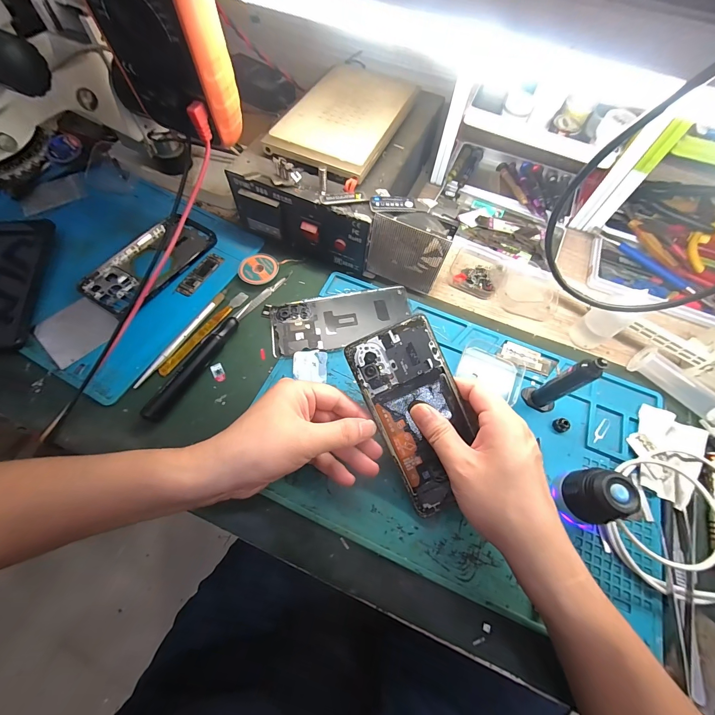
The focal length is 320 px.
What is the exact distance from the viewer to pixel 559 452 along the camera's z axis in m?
0.303

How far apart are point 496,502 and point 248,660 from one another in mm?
381

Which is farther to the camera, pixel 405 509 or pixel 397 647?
pixel 397 647

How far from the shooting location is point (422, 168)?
1.516 feet

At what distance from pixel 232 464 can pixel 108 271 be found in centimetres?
29.4

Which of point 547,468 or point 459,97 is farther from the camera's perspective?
point 459,97

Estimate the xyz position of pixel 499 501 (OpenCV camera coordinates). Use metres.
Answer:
(0.089, 0.090, 0.198)

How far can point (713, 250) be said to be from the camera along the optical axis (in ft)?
1.314

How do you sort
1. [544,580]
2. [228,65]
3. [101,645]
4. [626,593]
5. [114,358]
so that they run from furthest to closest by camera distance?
[101,645] → [114,358] → [626,593] → [228,65] → [544,580]

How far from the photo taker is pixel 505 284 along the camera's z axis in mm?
381

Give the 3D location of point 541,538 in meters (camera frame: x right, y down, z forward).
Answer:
(0.108, 0.106, 0.187)

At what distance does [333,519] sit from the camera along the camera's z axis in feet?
0.875

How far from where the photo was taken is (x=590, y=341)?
1.159ft

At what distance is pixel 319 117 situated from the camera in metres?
0.342

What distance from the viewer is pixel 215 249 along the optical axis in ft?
1.254

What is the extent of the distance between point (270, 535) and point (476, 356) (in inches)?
10.20

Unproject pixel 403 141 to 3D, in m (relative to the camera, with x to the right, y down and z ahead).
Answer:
(0.053, -0.247, 0.365)

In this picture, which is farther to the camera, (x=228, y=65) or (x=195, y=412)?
(x=195, y=412)

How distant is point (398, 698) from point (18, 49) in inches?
28.08

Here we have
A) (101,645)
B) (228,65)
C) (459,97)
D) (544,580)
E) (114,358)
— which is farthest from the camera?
(101,645)

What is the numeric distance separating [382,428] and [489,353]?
15.8 cm

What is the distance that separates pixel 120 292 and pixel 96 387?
10.8 centimetres

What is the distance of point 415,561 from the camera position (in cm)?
25.7
